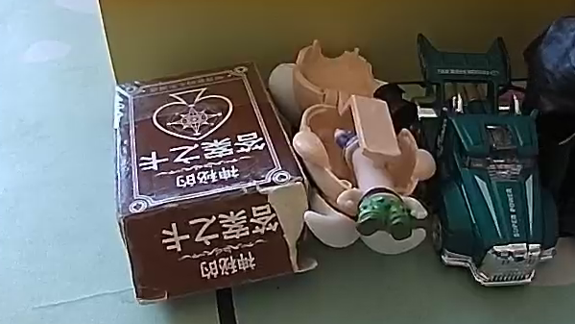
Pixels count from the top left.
### To get the green toy car over to the brown card box seen at (209, 181), would it have to go right or left in the image?
left

### if the fingers only open to 17 millimeters, is the brown card box seen at (209, 181) too wide for them?
yep

